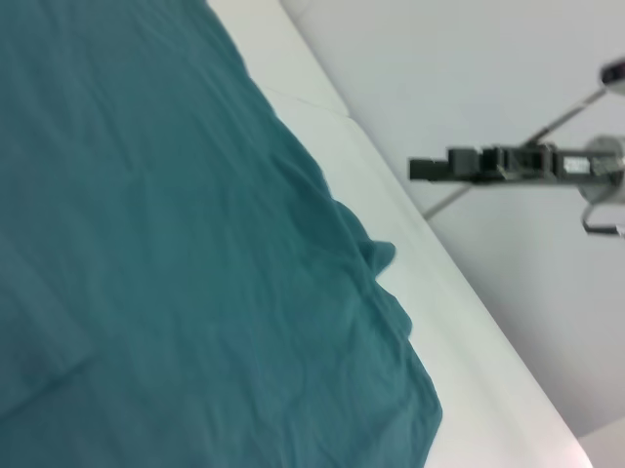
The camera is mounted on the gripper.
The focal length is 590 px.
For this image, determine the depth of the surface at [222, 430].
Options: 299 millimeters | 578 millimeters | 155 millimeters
299 millimeters
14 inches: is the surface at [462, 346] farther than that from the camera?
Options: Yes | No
Yes
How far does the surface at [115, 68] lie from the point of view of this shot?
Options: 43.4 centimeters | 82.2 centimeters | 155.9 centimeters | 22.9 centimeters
43.4 centimeters
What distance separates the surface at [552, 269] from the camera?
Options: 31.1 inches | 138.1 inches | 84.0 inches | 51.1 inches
31.1 inches
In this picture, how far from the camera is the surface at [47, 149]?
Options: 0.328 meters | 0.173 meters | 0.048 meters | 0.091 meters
0.328 meters
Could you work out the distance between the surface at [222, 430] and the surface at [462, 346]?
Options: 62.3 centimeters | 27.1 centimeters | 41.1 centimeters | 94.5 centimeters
41.1 centimeters
